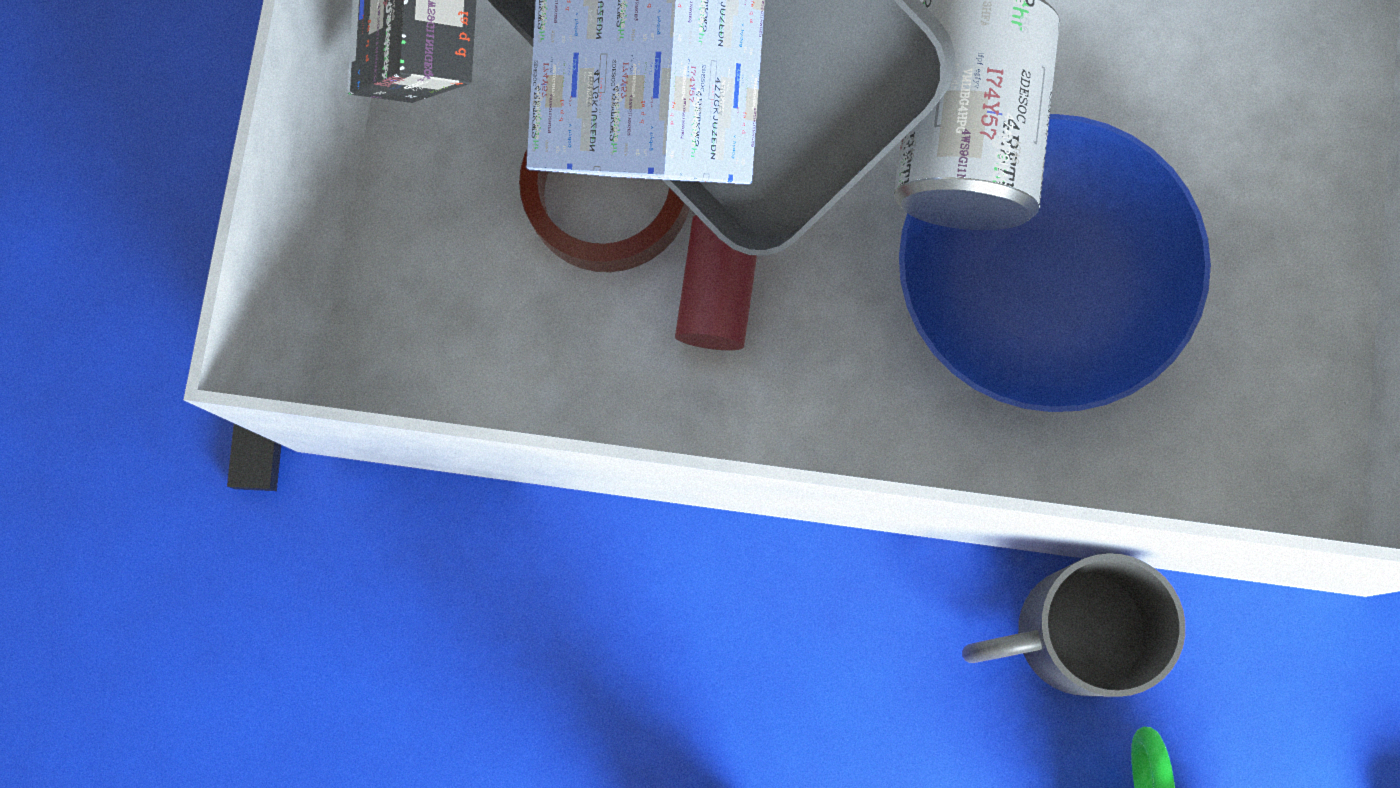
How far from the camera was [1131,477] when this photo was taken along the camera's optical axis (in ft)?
2.91

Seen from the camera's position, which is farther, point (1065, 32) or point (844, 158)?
point (1065, 32)

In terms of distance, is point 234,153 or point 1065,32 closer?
point 234,153

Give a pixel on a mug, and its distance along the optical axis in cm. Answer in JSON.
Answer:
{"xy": [1096, 628], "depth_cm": 87.2}

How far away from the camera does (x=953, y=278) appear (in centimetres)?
90.4

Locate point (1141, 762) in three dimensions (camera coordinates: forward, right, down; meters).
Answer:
(0.834, 0.229, 0.192)

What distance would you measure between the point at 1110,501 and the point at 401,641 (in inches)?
15.84

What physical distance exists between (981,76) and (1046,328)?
0.17 metres

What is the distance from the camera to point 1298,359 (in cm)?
89.1

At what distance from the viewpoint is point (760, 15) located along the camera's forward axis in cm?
75.3

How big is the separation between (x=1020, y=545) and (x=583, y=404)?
10.07 inches

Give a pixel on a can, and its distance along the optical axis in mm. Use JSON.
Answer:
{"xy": [984, 119], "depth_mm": 794}

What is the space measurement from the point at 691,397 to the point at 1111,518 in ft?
0.91

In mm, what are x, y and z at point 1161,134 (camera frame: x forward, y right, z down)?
(920, 265, -149)

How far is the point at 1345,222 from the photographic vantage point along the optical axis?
35.55 inches

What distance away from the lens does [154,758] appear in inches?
35.39

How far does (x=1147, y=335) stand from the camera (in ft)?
2.88

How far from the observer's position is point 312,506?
3.013ft
